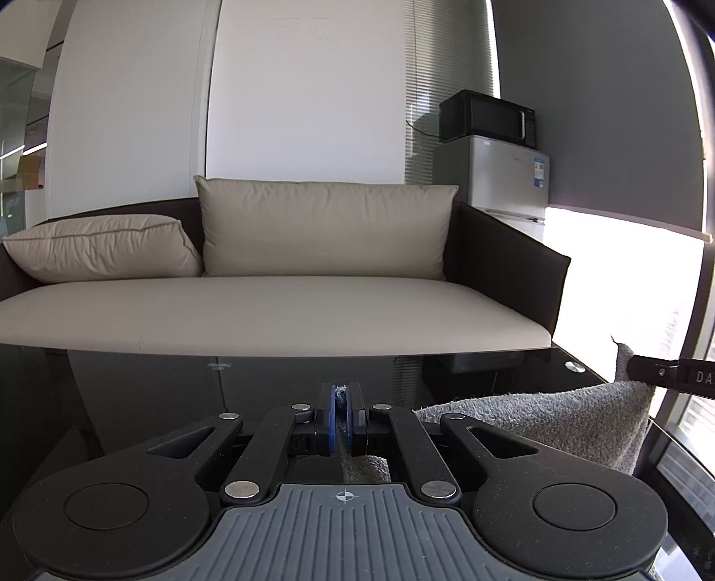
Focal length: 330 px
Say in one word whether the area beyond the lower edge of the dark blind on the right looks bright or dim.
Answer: Bright
In terms of distance from the camera, by what margin does point (262, 41) exceed point (469, 355)? Tell me briefly.
Answer: Around 0.654 m deeper.
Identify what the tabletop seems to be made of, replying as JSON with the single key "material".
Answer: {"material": "glass"}
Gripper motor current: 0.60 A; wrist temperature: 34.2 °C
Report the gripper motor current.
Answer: 0.60 A
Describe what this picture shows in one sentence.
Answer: A black robot gripper holds part of a grey cloth over a glossy black table, with another black gripper holding the cloth at the right, and a sofa, a small fridge and a microwave in the background.
